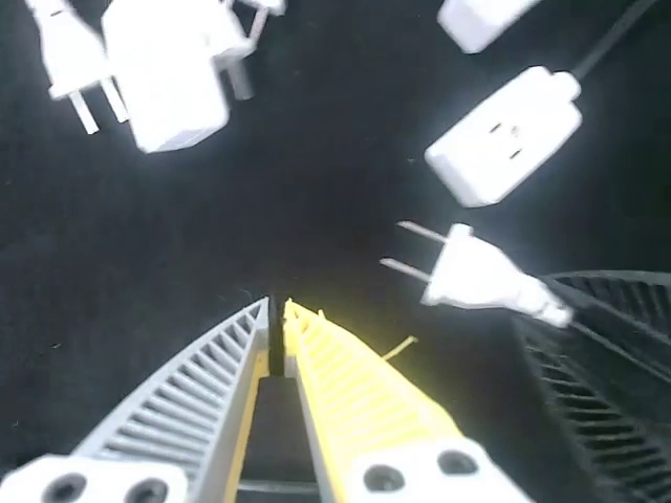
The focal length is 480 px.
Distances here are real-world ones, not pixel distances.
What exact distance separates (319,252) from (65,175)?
9.8 centimetres

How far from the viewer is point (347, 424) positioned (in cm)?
8.3

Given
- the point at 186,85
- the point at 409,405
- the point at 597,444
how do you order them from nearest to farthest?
the point at 409,405 < the point at 597,444 < the point at 186,85

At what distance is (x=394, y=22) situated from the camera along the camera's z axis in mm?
182

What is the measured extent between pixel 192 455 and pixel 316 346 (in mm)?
37

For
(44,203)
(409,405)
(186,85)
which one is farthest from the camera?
(44,203)

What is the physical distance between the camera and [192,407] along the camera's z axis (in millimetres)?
86

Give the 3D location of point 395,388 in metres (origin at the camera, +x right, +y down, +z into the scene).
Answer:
(0.013, 0.027, 0.089)

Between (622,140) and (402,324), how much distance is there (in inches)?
4.48

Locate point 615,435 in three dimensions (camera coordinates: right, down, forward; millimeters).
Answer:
(67, 43, 109)

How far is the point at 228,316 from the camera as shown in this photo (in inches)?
7.17

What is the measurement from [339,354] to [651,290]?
0.238 feet

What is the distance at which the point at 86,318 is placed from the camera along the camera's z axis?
0.179 metres

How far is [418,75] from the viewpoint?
0.183 m

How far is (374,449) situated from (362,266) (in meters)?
0.111

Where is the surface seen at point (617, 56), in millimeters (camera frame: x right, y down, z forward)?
(116, -75, 188)

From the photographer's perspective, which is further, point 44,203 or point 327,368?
point 44,203

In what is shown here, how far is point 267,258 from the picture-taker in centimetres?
18.2

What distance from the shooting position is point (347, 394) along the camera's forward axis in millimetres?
90

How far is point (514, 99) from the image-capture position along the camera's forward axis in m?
0.168

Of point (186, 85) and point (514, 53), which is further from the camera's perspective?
point (514, 53)

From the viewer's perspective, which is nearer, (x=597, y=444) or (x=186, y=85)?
(x=597, y=444)

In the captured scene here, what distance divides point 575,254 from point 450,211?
53 millimetres
